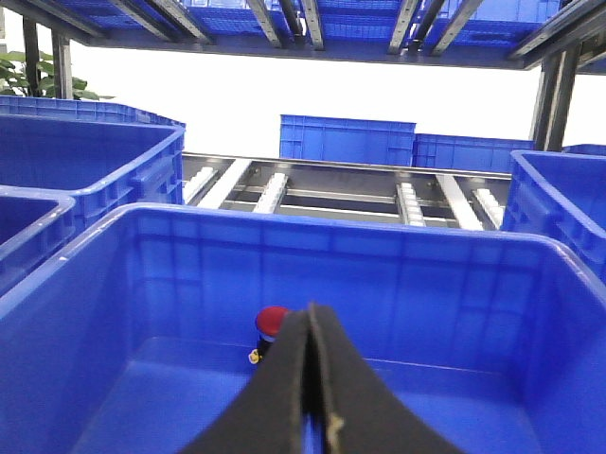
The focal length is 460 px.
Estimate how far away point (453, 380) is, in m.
0.469
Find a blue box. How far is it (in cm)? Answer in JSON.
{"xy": [438, 151], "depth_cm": 147.1}
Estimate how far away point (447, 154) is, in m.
1.470
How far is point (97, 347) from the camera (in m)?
0.412
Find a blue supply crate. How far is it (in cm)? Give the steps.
Position in the image: (308, 137)
Edges: (280, 136), (412, 144)
Apparent span = √((412 − 280)² + (144 − 136)²) = 132 px
Physical span ≈ 36.3 cm
Depth = focal length × physical span / apparent span = 460 × 36.3 / 132 = 126.5 cm
